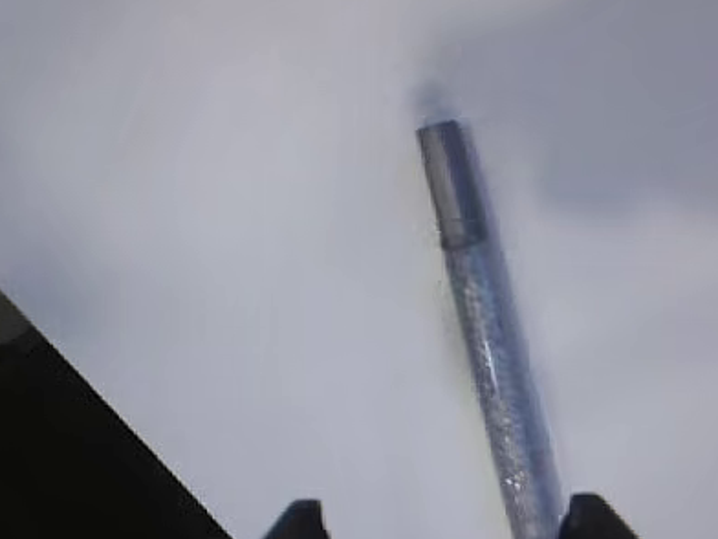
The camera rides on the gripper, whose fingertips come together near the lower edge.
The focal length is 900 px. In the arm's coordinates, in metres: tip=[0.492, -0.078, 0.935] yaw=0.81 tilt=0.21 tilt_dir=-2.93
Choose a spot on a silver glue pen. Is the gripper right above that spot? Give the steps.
Silver glue pen: pixel (521, 450)
Where the gripper would land: (511, 273)
Gap right in the picture: about 0.005 m
Gap up in the picture: about -0.048 m
Picture right, in the arm's axes = (cos(yaw), sin(yaw)) = (cos(0.81), sin(0.81)) = (0.689, 0.724)
Picture up, in the arm's axes = (-sin(yaw), cos(yaw)) = (-0.724, 0.689)
Move = gap right * picture right + gap up * picture up = 0.005 * (0.689, 0.724) + (-0.048) * (-0.724, 0.689) = (0.038, -0.029) m
New position = tip + move = (0.492, -0.078) + (0.038, -0.029) = (0.530, -0.107) m
Length of the move = sqrt(0.038^2 + (-0.029)^2) = 0.048 m
Lined up (within 0.02 m)? 0.048 >= 0.02, so no
